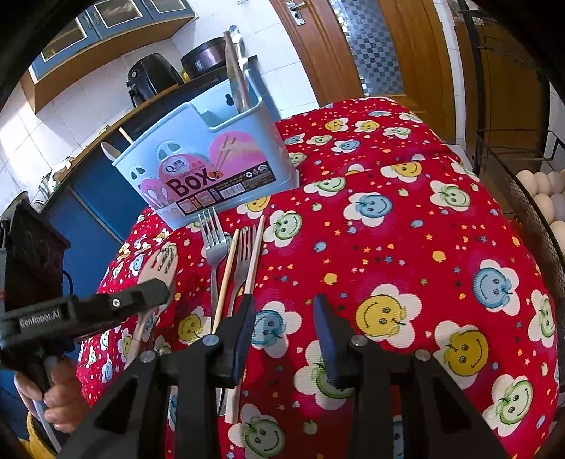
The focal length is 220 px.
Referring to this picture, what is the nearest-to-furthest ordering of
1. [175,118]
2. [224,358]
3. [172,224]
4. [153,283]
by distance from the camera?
[224,358]
[153,283]
[175,118]
[172,224]

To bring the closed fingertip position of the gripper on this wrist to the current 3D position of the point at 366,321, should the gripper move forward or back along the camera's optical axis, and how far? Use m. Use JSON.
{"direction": "back", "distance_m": 0.019}

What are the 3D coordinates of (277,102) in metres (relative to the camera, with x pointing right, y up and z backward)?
(-0.037, 0.957, -1.224)

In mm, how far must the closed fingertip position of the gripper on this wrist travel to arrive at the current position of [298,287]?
21

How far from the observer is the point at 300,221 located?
0.178 m

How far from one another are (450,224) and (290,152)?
241 millimetres

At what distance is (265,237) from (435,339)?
6.03 inches

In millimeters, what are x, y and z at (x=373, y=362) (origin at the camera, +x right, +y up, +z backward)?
(32, -41, -63)

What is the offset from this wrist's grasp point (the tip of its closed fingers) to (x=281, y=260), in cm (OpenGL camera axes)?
(-0.2, 2.5, -3.9)

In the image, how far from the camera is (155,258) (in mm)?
155

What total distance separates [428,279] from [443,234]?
3.7cm

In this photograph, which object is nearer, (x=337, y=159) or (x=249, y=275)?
(x=249, y=275)

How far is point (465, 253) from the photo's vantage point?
101 millimetres

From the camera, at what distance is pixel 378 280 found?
12.3 centimetres

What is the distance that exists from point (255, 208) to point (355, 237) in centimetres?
10.7

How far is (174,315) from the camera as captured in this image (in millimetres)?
177

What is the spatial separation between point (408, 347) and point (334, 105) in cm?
39.3

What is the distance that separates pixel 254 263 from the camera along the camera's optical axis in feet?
0.562

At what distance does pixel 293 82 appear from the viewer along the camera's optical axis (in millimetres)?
1066

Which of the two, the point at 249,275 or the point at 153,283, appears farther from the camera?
the point at 249,275

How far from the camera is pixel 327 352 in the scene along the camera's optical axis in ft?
0.270

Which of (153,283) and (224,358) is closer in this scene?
(224,358)

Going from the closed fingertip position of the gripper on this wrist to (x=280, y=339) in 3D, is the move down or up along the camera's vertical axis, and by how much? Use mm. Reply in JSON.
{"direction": "down", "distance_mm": 23}

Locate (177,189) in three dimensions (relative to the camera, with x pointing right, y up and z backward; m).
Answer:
(-0.117, 0.062, -0.213)

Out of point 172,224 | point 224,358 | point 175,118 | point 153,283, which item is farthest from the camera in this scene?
point 172,224

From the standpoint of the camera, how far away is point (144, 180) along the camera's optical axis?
0.672 feet

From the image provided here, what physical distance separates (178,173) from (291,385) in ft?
0.694
